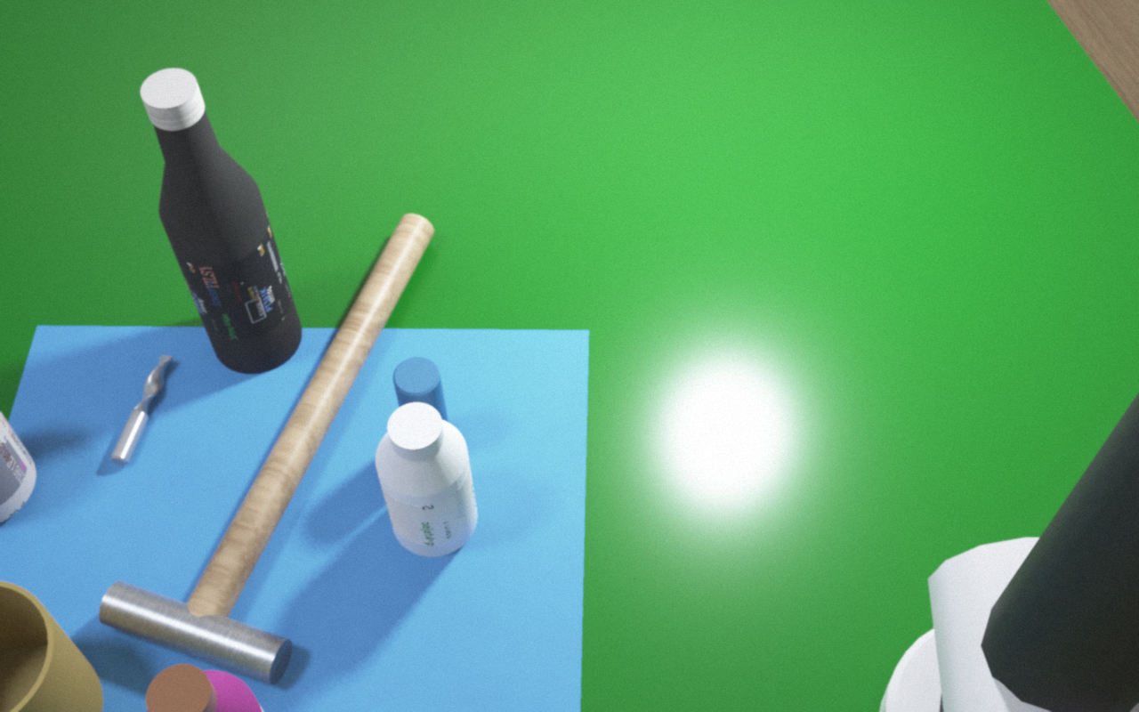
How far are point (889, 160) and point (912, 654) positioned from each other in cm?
40.0

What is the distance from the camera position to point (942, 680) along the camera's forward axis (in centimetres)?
67.9

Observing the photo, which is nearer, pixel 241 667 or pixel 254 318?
pixel 241 667

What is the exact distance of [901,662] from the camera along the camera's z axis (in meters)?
0.756

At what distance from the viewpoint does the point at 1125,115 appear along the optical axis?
1.029 meters

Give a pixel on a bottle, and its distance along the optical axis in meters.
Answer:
(220, 233), 0.798 meters

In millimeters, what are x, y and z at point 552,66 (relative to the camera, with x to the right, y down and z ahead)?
(-13, -225, 1072)

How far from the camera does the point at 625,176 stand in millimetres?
1005

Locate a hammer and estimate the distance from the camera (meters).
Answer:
(271, 493), 0.833 meters

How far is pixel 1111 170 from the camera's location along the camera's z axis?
3.277 ft

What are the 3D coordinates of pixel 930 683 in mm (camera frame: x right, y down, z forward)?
(195, 177, 746)

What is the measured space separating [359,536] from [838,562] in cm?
29.0

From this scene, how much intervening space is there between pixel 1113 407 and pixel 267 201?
23.51 inches

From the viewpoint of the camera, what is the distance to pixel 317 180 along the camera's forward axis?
3.311ft

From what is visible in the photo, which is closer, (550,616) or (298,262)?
(550,616)

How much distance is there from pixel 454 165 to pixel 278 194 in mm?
129

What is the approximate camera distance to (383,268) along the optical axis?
92.8cm

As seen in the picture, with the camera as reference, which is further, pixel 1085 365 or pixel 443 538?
pixel 1085 365

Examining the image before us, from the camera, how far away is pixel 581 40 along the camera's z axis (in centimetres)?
108.7
